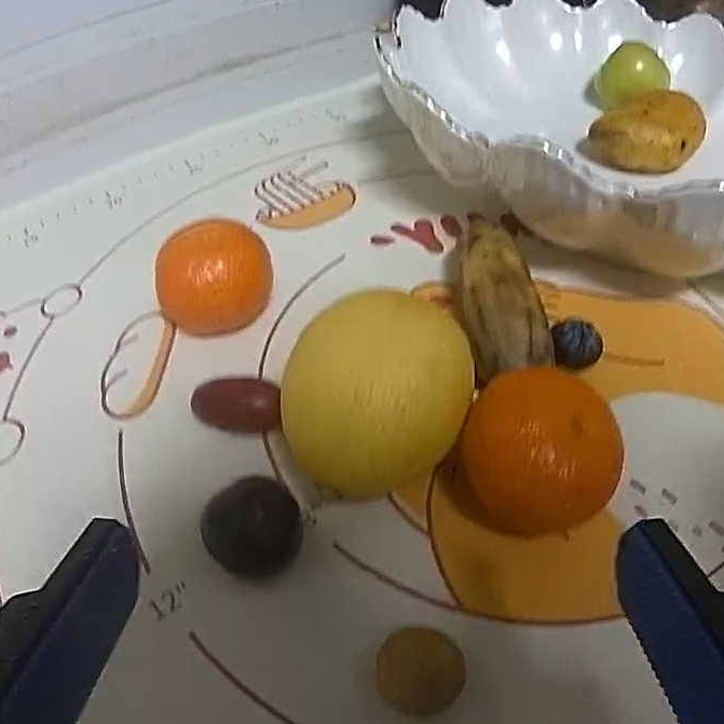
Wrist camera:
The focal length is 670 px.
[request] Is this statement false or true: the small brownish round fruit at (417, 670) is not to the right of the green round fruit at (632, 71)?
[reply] True
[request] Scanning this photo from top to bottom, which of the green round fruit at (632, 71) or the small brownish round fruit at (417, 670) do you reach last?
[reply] The small brownish round fruit
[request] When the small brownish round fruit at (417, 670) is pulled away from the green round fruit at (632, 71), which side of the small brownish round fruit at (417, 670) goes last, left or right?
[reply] Right
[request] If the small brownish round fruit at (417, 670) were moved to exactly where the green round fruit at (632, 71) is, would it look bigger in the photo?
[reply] No
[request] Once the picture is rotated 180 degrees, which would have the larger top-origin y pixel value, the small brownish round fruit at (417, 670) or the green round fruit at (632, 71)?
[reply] The green round fruit
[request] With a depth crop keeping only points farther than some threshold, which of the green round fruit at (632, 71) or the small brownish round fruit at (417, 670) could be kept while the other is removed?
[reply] The green round fruit
